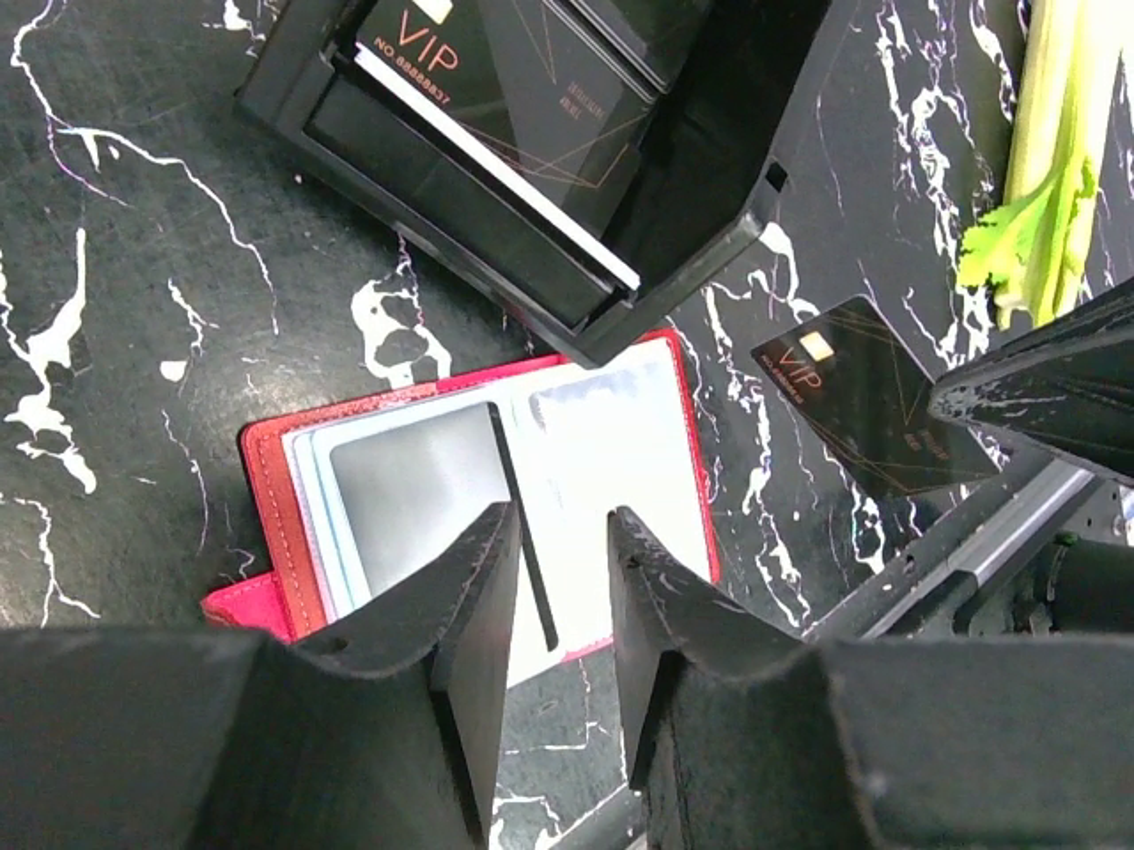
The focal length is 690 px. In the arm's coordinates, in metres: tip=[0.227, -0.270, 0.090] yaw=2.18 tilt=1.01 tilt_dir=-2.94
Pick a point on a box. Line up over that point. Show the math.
Box: at (434, 124)
Going straight down, the gripper lands at: (440, 499)
Gap right in the picture ≈ -0.025 m
Gap up in the picture ≈ 0.087 m
Picture right, in the arm's axes = (cos(yaw), sin(yaw)) = (cos(2.18), sin(2.18)) = (-0.572, 0.820)
Picture up, in the arm's axes = (-sin(yaw), cos(yaw)) = (-0.820, -0.572)
Move = gap right × picture right + gap up × picture up = -0.025 × (-0.572, 0.820) + 0.087 × (-0.820, -0.572) = (-0.057, -0.070) m
New position = tip + move = (0.227, -0.270) + (-0.057, -0.070) = (0.170, -0.340) m
Length of the move = √((-0.057)² + (-0.070)²) = 0.090 m
Lined up already (within 0.02 m)? 0.090 ≥ 0.02, so no
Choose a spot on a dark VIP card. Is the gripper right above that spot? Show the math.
Dark VIP card: at (840, 367)
Going straight down, the gripper lands at: (440, 499)
Gap right in the picture ≈ 0.140 m
Gap up in the picture ≈ 0.046 m
Picture right, in the arm's axes = (cos(yaw), sin(yaw)) = (cos(2.18), sin(2.18)) = (-0.572, 0.820)
Picture up, in the arm's axes = (-sin(yaw), cos(yaw)) = (-0.820, -0.572)
Move = gap right × picture right + gap up × picture up = 0.140 × (-0.572, 0.820) + 0.046 × (-0.820, -0.572) = (-0.118, 0.088) m
New position = tip + move = (0.227, -0.270) + (-0.118, 0.088) = (0.109, -0.182) m
Length of the move = √((-0.118)² + 0.088²) = 0.147 m
Lined up (within 0.02 m)? 0.147 ≥ 0.02, so no
